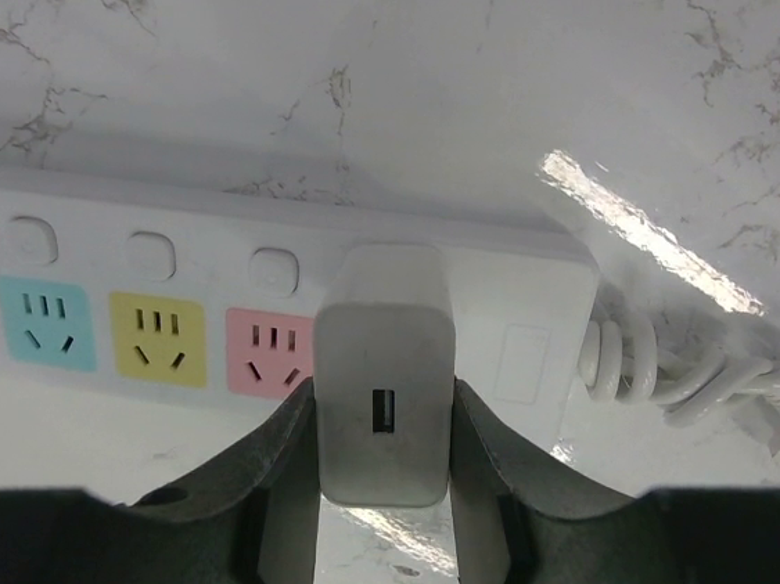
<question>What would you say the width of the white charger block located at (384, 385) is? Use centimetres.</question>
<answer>3.1 centimetres.</answer>
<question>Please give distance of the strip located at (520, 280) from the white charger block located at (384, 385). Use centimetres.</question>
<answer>7.0 centimetres.</answer>
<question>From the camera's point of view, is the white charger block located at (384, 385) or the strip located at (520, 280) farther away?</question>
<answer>The strip.</answer>
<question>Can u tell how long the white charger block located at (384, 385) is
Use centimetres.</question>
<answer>7.2 centimetres.</answer>
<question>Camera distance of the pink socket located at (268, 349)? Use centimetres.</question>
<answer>18.5 centimetres.</answer>
